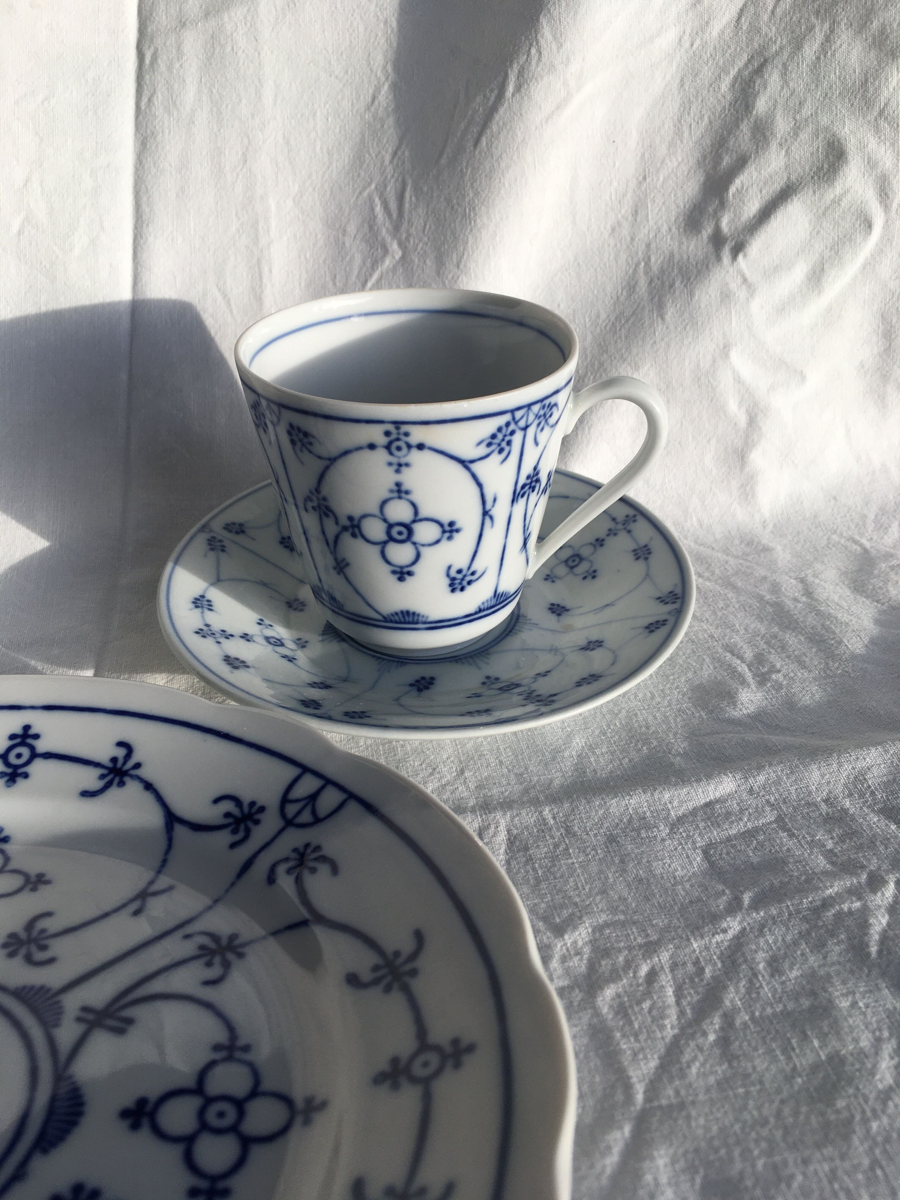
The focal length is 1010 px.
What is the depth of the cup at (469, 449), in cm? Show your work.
Edge pixels: (250, 415), (665, 415)
Real span ≈ 10.8 cm
Apparent span = 665 − 250 = 415 px
Depth = focal length × real span / apparent span = 1010 × 10.8 / 415 = 26.3 cm
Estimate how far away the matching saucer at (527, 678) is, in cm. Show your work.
Edge pixels: (157, 601), (690, 622)
Real span ≈ 14.8 cm
Apparent span = √((690 − 157)² + (622 − 601)²) = 533 px
Depth = focal length × real span / apparent span = 1010 × 14.8 / 533 = 28.0 cm
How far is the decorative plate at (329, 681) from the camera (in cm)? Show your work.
Edge pixels: (156, 604), (686, 627)
Real span ≈ 14.8 cm
Apparent span = √((686 − 156)² + (627 − 604)²) = 530 px
Depth = focal length × real span / apparent span = 1010 × 14.8 / 530 = 28.2 cm
